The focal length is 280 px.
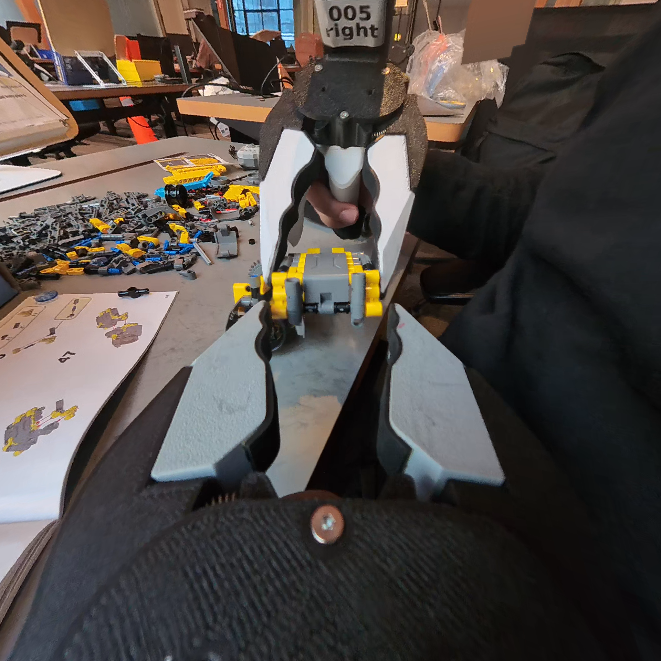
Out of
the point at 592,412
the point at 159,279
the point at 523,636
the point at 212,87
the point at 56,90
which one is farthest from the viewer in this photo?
the point at 56,90

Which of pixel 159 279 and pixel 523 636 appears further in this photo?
pixel 159 279

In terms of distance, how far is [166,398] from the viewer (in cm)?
7.9

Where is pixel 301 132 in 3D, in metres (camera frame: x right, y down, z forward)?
(-0.018, -0.124, 0.174)

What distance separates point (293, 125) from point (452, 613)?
0.222 metres

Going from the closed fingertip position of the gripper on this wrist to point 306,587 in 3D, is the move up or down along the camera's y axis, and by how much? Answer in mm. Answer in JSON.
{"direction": "down", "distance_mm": 55}

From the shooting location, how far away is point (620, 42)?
2.813 ft

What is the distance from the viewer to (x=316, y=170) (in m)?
0.177

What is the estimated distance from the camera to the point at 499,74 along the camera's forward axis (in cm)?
76.0

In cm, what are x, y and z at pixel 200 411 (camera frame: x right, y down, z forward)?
(-3.5, 2.2, 7.5)

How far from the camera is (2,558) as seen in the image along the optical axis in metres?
0.109

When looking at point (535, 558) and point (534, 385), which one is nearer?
point (535, 558)

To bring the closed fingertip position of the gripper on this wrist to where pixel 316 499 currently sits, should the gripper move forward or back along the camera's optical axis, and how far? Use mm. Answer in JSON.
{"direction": "back", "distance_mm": 98}

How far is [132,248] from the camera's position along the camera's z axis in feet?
1.016

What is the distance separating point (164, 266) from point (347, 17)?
24.6cm

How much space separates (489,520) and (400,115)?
0.209 metres

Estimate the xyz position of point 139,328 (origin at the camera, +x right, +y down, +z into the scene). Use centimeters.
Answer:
(-15.2, -0.2, 22.1)

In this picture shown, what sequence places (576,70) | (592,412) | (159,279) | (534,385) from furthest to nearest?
(576,70)
(159,279)
(534,385)
(592,412)

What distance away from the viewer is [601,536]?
0.348 feet

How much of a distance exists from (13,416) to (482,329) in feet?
0.937

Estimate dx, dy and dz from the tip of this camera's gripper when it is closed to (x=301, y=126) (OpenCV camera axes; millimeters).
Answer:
(-18, -114, 23)

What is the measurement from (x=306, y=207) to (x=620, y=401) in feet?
1.221

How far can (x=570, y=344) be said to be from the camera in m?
0.124

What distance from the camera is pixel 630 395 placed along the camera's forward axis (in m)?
0.105

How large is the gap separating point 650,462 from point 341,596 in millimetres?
130

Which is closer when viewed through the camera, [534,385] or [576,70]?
[534,385]

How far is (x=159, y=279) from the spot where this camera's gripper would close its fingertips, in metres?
0.211
